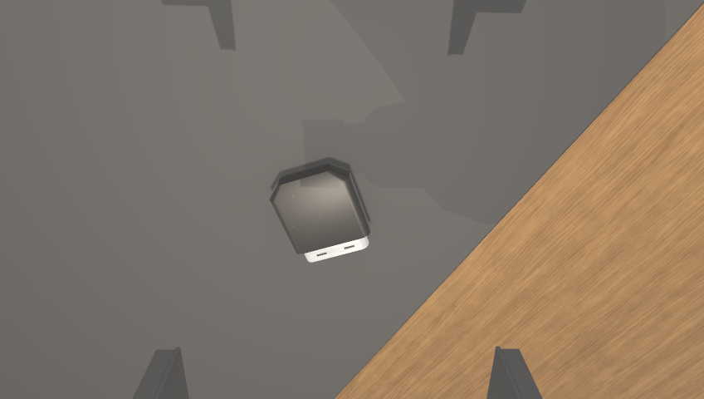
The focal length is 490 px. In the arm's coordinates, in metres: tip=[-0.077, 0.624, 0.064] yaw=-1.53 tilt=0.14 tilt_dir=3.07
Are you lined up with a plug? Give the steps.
Plug: at (321, 212)
Spot straight below the gripper: (344, 128)
Gap right in the image ≈ -0.011 m
Gap up in the image ≈ -0.037 m
Image right, in the arm's axes = (cos(yaw), sin(yaw)) = (cos(-1.53), sin(-1.53)) = (0.041, -0.999)
Image up, in the arm's axes = (-sin(yaw), cos(yaw)) = (0.999, 0.041)
Move = gap right * image right + gap up * image up = -0.011 * (0.041, -0.999) + (-0.037) * (0.999, 0.041) = (-0.037, 0.009) m
Target = tip + move = (-0.077, 0.624) + (-0.037, 0.009) = (-0.114, 0.633) m
Distance to move = sqrt((-0.037)^2 + 0.009^2) = 0.038 m
Lined up (within 0.02 m)? 0.038 >= 0.02, so no
